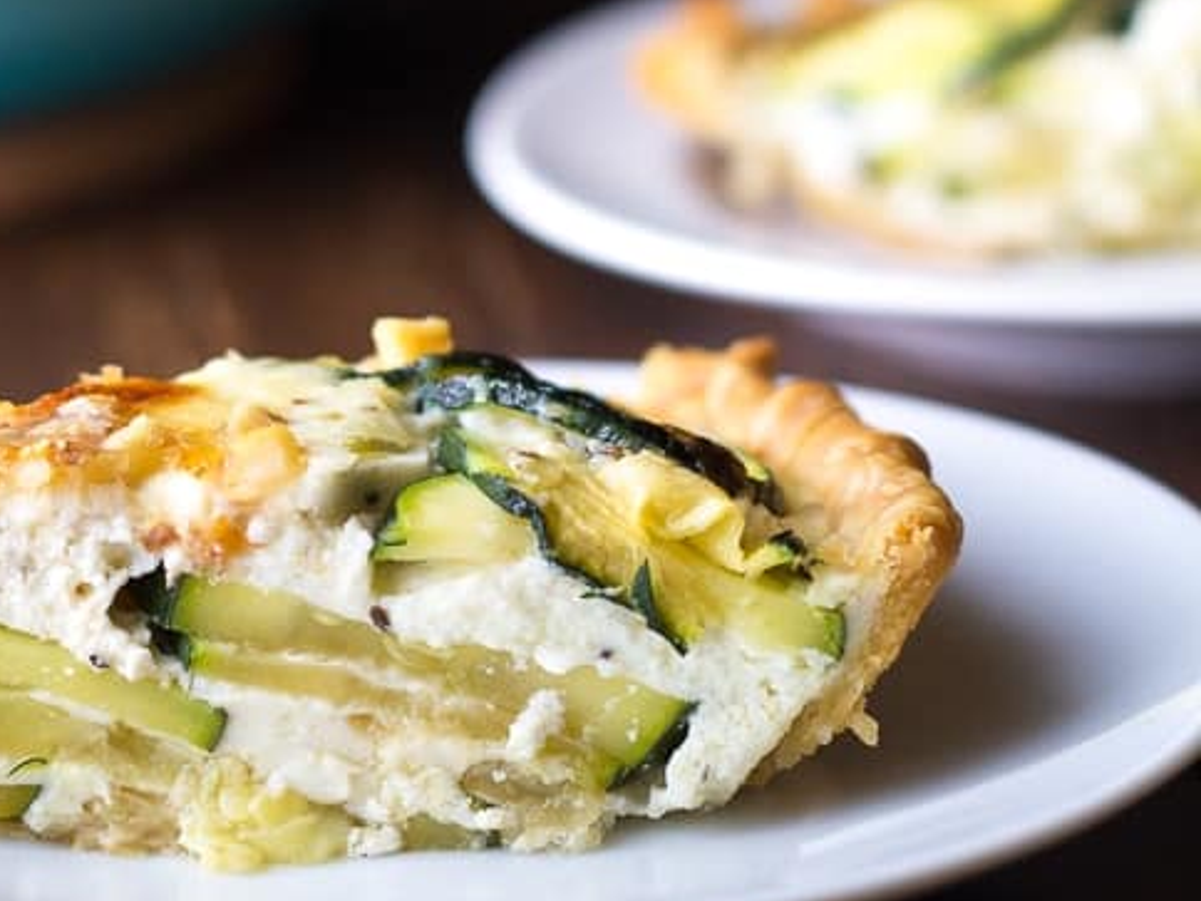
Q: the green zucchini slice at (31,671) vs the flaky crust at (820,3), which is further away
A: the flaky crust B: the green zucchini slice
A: A
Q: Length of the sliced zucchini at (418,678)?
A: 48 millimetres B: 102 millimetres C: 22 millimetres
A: A
